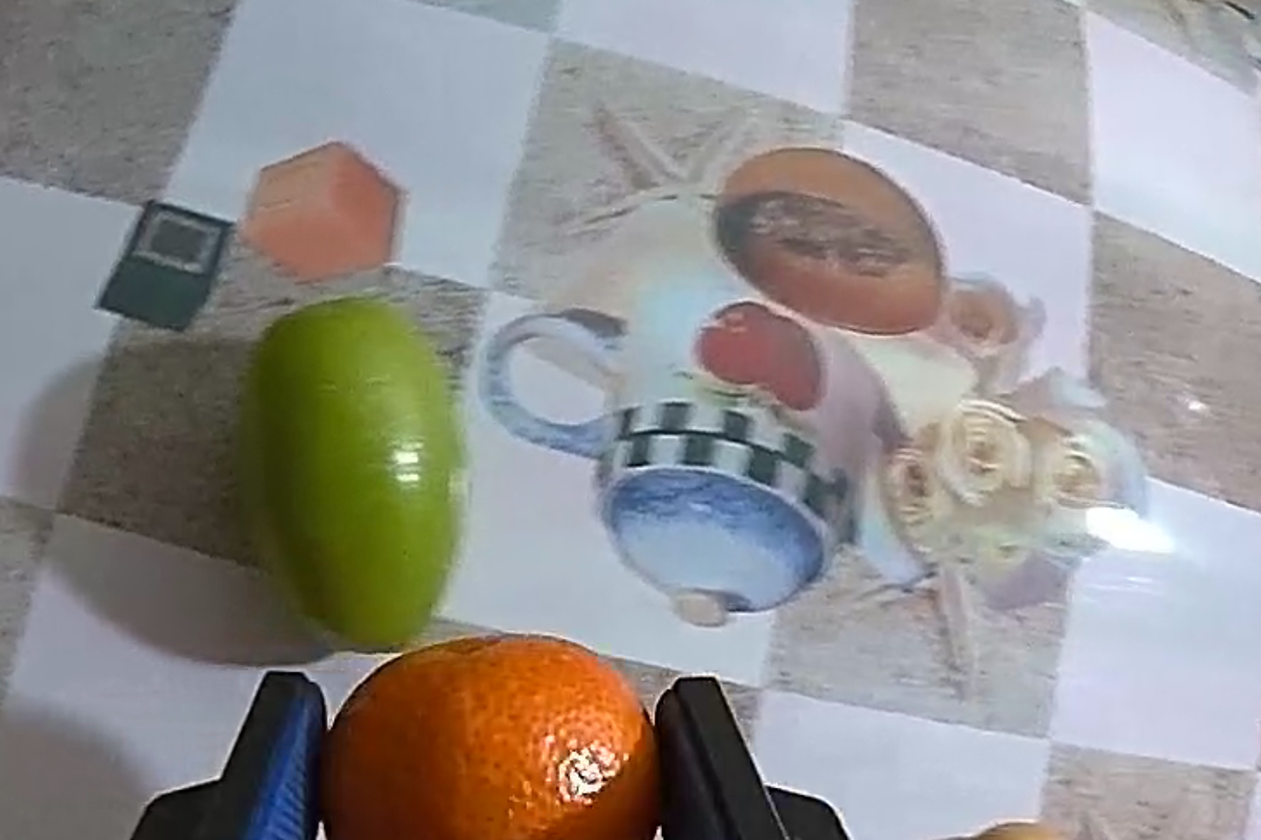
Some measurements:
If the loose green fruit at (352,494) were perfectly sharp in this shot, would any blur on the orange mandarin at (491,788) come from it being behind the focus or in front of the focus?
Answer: In front of the focus.
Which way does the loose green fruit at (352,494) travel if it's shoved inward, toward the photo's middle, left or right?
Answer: Right.
